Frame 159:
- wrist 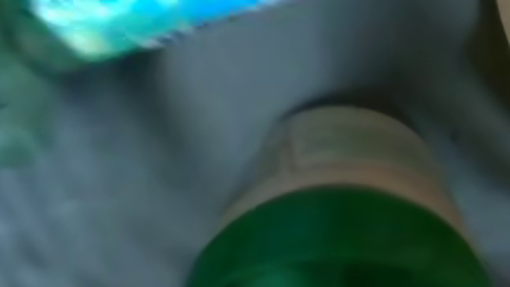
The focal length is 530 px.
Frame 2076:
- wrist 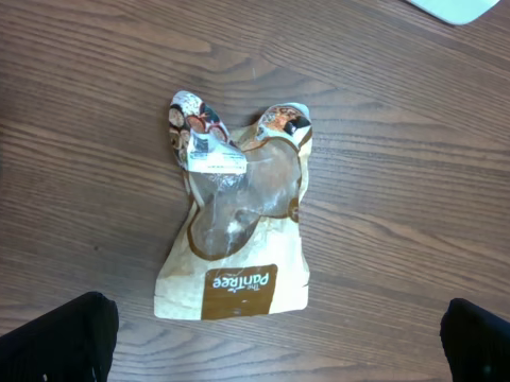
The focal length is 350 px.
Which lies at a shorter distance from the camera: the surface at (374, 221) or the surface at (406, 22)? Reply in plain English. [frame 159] The surface at (374, 221) is closer to the camera.
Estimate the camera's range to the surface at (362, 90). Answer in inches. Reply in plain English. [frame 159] It's 6.1 in away.
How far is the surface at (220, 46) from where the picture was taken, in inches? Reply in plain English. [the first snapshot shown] The surface at (220, 46) sits about 6.2 in away.
